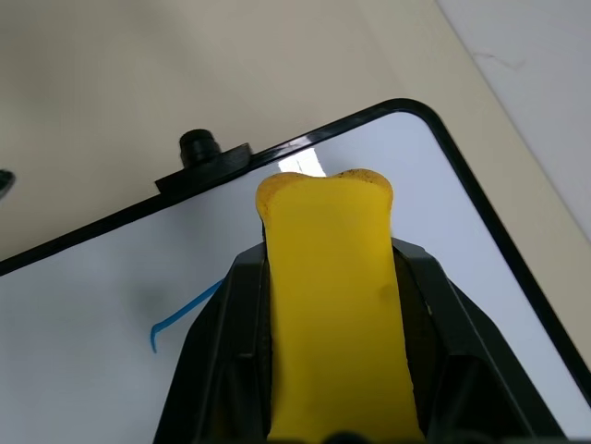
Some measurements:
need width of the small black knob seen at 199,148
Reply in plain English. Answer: A grasp on the small black knob seen at 199,148 requires a jaw opening of about 0.013 m.
